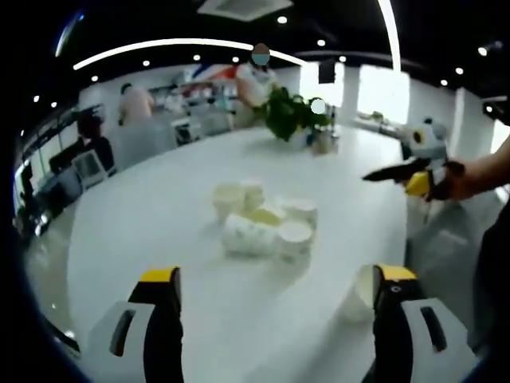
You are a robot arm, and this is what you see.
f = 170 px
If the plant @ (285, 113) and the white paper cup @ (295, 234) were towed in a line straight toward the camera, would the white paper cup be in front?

Yes.

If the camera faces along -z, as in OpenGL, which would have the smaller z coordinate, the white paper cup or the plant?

The plant.

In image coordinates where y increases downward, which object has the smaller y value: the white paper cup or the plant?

The plant.

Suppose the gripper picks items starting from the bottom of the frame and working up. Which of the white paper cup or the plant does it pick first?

The white paper cup.

